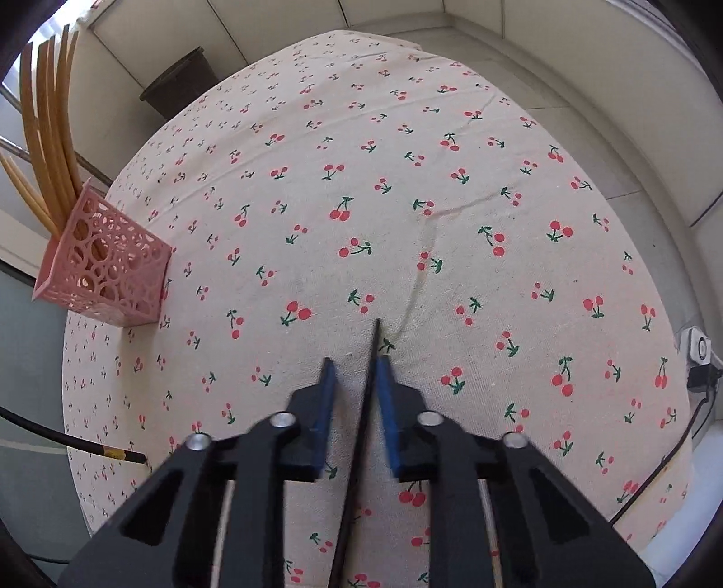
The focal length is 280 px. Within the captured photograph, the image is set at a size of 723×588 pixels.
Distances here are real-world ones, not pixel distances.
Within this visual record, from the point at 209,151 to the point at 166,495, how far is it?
0.28 m

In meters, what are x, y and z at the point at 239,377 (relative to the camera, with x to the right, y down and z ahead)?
(-0.066, 0.044, 0.143)

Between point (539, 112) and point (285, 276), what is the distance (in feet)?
2.36

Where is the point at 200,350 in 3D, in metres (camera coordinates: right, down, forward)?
(-0.099, 0.033, 0.155)

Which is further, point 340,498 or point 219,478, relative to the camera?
point 340,498

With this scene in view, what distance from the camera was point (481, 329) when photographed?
0.12m

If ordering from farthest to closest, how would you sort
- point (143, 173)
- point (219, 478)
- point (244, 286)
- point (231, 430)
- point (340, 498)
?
point (143, 173), point (244, 286), point (231, 430), point (340, 498), point (219, 478)

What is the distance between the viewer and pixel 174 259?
0.19 meters

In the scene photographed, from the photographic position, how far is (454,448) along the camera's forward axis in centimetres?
6.6

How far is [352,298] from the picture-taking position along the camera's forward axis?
0.458ft

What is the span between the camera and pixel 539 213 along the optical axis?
126mm

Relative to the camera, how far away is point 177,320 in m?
0.17

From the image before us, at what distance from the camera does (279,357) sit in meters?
0.14

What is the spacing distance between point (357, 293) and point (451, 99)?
0.17 metres

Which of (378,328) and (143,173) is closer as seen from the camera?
(378,328)

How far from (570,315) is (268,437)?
13.9cm

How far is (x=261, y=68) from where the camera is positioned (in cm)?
27.3

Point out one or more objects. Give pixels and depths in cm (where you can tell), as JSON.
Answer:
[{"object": "cherry-print tablecloth", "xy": [406, 180], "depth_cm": 15.4}, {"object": "black cable", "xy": [68, 441]}, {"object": "holder", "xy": [105, 267]}, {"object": "power strip", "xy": [697, 350]}]
